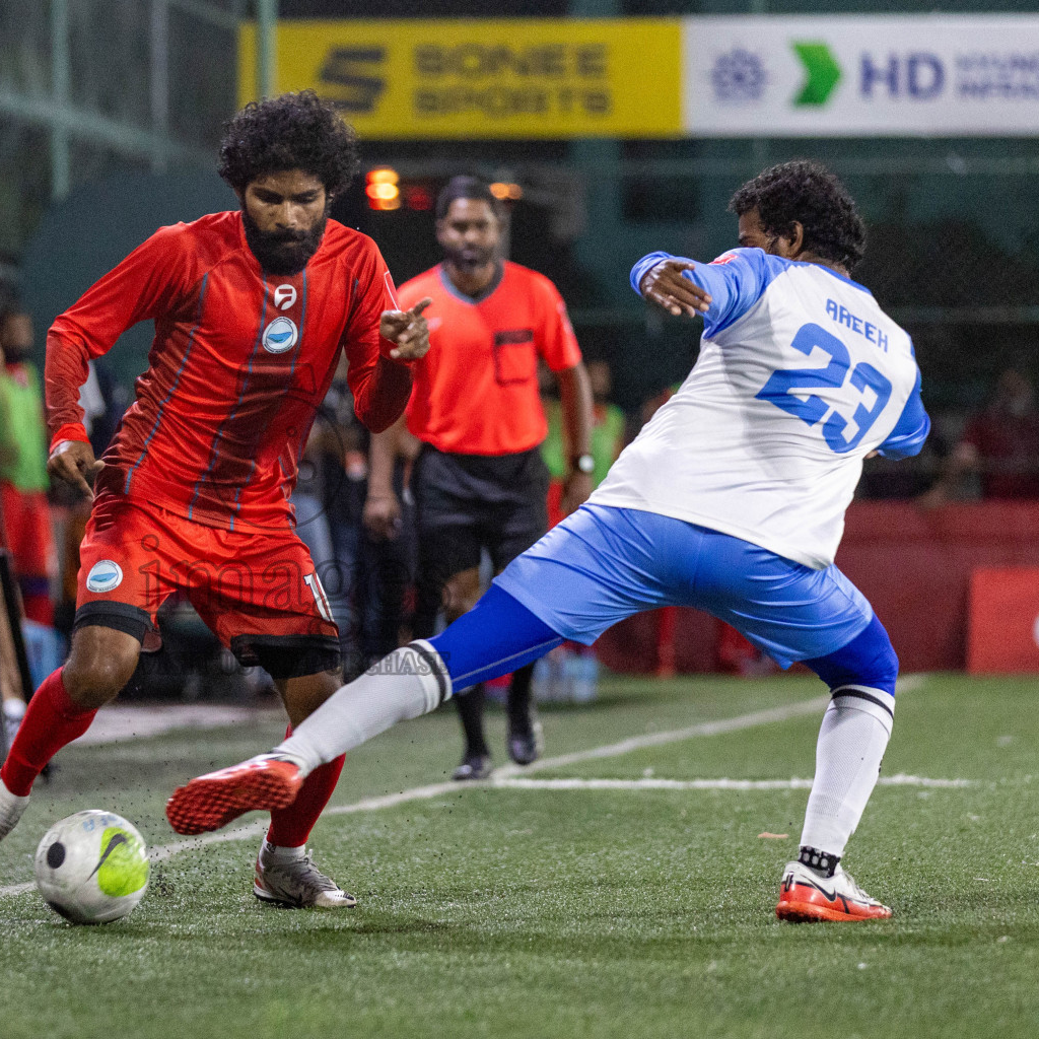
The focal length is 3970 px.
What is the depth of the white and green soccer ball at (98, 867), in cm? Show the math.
Opposite edges: (34, 866), (149, 866)
Physical size ≈ 26.9 cm
Size in the image = 149 − 34 = 115 px
Depth = focal length × physical size ÷ size in the image = 3970 × 26.9 ÷ 115 = 928.6 cm
